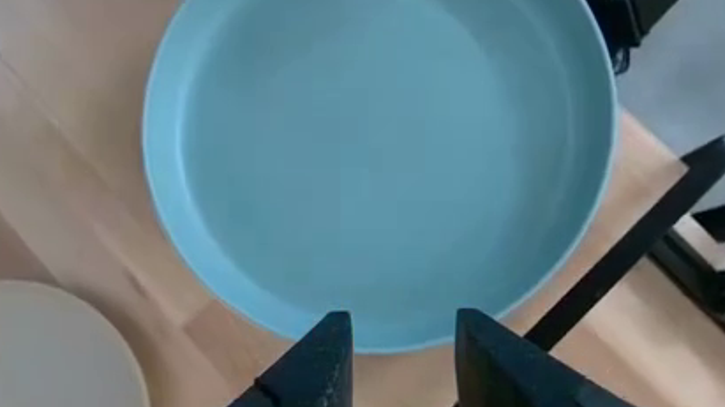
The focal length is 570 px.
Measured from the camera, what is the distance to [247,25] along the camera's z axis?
0.25 meters

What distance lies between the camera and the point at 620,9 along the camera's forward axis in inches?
37.06

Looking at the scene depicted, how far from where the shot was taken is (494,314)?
218mm

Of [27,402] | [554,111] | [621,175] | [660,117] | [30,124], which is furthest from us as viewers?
[660,117]

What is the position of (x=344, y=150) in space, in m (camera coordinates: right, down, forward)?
(-0.008, -0.023, 0.254)

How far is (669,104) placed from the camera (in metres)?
1.30

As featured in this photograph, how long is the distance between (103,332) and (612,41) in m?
0.95

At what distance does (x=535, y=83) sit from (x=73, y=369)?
348mm

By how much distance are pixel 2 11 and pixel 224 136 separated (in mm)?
316

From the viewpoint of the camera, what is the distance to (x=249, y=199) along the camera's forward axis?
0.25 m

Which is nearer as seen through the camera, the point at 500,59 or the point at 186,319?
the point at 500,59

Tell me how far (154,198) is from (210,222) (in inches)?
1.00

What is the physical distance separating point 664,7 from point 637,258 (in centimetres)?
89.6

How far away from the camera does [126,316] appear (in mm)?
399

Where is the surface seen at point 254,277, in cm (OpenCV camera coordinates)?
(-4.5, 3.1, 23.6)

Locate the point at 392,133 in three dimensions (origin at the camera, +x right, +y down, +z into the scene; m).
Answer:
(0.013, -0.031, 0.254)

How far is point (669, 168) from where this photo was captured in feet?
0.87

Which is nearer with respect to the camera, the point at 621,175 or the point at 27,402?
the point at 621,175

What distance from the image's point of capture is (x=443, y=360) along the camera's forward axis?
247 millimetres

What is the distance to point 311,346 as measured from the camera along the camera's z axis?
0.282 feet

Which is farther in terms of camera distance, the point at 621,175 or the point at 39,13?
the point at 39,13

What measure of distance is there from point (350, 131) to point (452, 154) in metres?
0.05

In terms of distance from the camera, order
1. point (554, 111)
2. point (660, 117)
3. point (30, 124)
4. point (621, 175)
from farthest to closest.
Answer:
1. point (660, 117)
2. point (30, 124)
3. point (621, 175)
4. point (554, 111)
